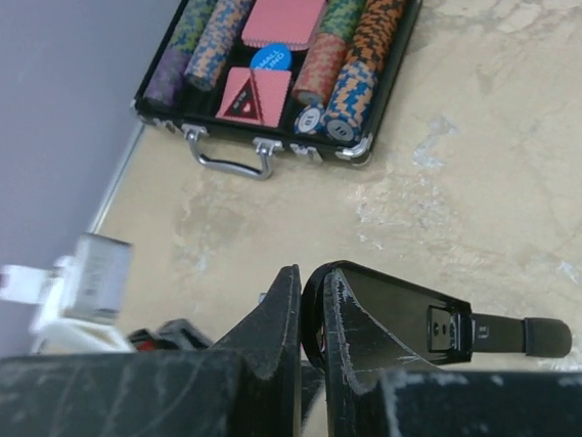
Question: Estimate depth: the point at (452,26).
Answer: Roughly 45.4 cm.

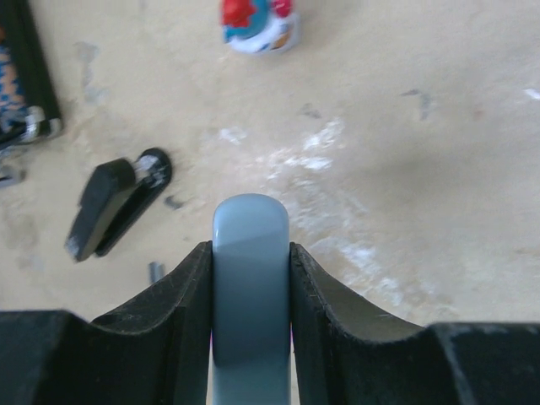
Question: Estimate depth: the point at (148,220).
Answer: Roughly 34.8 cm.

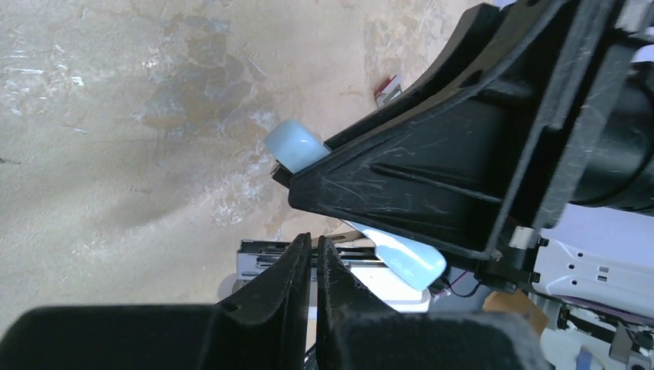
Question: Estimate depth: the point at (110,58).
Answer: Roughly 18.0 cm.

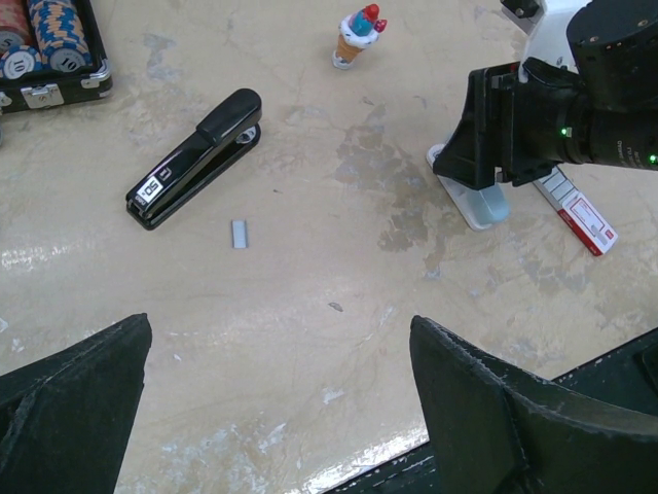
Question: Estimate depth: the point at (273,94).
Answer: Roughly 46.6 cm.

